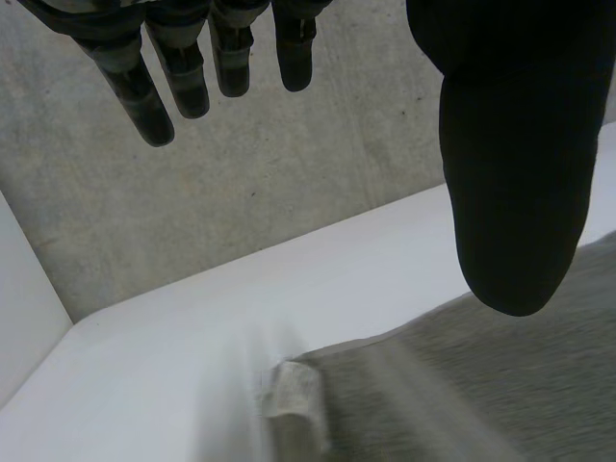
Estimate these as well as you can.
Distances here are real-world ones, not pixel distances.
Based on this photo, what's the distance between the spot at 52,223 and the spot at 16,131? Roughly 14.6 centimetres.
Based on this photo, what's the distance between the spot at 145,228 and the spot at 87,233? Roughly 9.2 centimetres.
Based on this photo, what's the distance between the spot at 409,130 and the spot at 29,27? Roughly 62.1 centimetres.
How far is the spot at 409,130 from where the picture was taken? Roughly 70.3 centimetres.
I'm trying to figure out if the spot at 87,233 or the spot at 16,336 is closer to the camera. Which? The spot at 16,336.
What's the z-distance of the spot at 52,223 from the camera? Roughly 60.2 centimetres.
At what distance from the camera does the spot at 16,131 appear? Roughly 56.5 centimetres.
